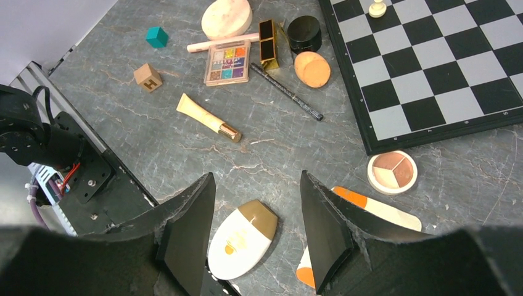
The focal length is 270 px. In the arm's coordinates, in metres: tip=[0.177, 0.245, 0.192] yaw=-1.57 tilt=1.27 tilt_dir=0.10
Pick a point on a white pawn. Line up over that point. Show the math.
White pawn: pixel (376, 12)
Going straight down, the gripper lands at: (305, 216)
Error right in the picture ≈ 0.112 m
Error up in the picture ≈ 0.250 m
Picture right, in the arm's axes = (cos(yaw), sin(yaw)) = (cos(-1.57), sin(-1.57)) = (0.001, -1.000)
Picture up, in the arm's axes = (-sin(yaw), cos(yaw)) = (1.000, 0.001)
Move = error right × picture right + error up × picture up = 0.112 × (0.001, -1.000) + 0.250 × (1.000, 0.001) = (0.250, -0.112) m
New position = tip + move = (0.177, 0.245) + (0.250, -0.112) = (0.427, 0.133) m
Distance to move = √(0.250² + (-0.112)²) = 0.274 m
Lined up before moving (within 0.02 m)? 0.274 ≥ 0.02, so no
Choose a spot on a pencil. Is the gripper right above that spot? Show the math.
Pencil: pixel (255, 67)
Going straight down, the gripper lands at: (305, 216)
Error right in the picture ≈ -0.060 m
Error up in the picture ≈ 0.217 m
Picture right, in the arm's axes = (cos(yaw), sin(yaw)) = (cos(-1.57), sin(-1.57)) = (0.001, -1.000)
Picture up, in the arm's axes = (-sin(yaw), cos(yaw)) = (1.000, 0.001)
Move = error right × picture right + error up × picture up = -0.060 × (0.001, -1.000) + 0.217 × (1.000, 0.001) = (0.217, 0.060) m
New position = tip + move = (0.177, 0.245) + (0.217, 0.060) = (0.394, 0.305) m
Distance to move = √(0.217² + 0.060²) = 0.225 m
Lined up (within 0.02 m)? 0.225 ≥ 0.02, so no
